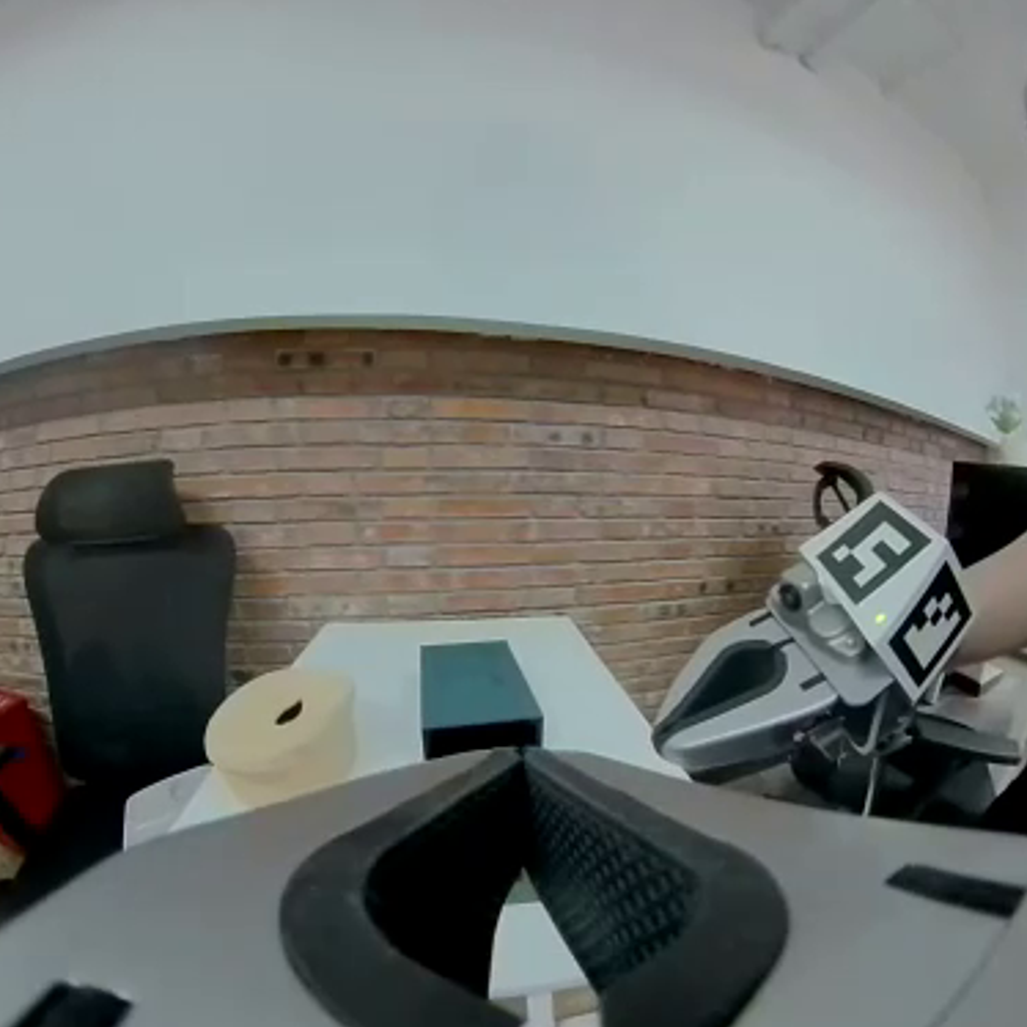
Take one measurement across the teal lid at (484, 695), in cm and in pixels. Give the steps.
Actual span ≈ 14.8 cm
Edge pixels: (421, 702), (530, 691)
Span in pixels = √((530 - 421)² + (702 - 691)²) = 110 px
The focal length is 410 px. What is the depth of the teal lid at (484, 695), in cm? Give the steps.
Distance from the camera = focal length × actual span / span in pixels = 410 × 14.8 / 110 = 55.2 cm
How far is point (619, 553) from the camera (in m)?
1.101
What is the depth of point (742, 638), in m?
0.252
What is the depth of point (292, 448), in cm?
88.9
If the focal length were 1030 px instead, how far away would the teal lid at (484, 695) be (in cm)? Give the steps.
Distance from the camera = focal length × actual span / span in pixels = 1030 × 14.8 / 110 = 138.6 cm
